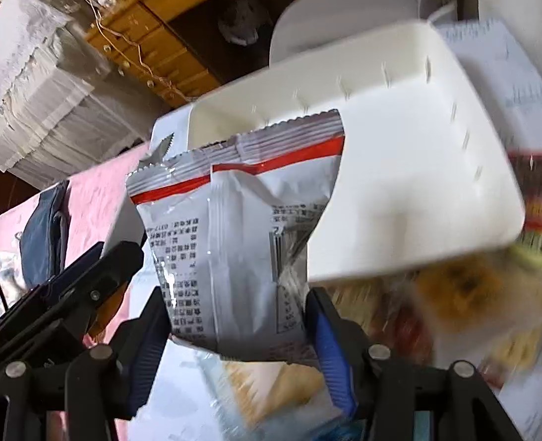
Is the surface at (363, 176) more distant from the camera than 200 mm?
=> Yes
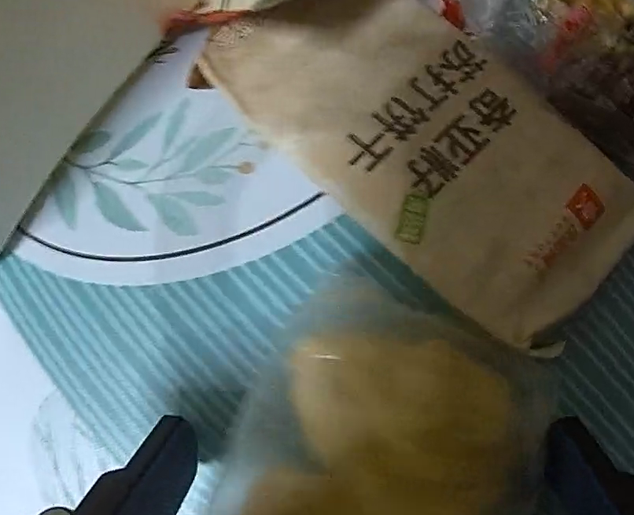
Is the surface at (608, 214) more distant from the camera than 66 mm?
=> Yes
